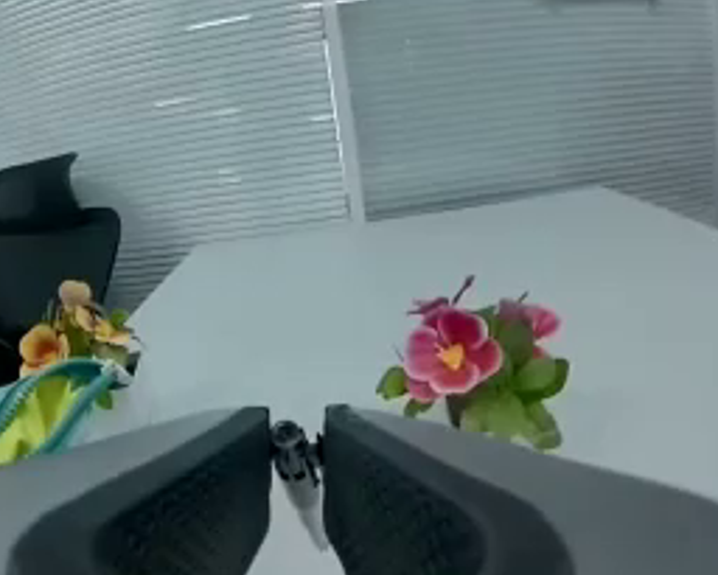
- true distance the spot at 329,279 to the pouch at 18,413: 543 mm
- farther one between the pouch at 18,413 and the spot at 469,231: the spot at 469,231
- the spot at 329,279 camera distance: 693 mm
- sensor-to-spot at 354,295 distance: 627 mm
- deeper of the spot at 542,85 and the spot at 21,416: the spot at 542,85
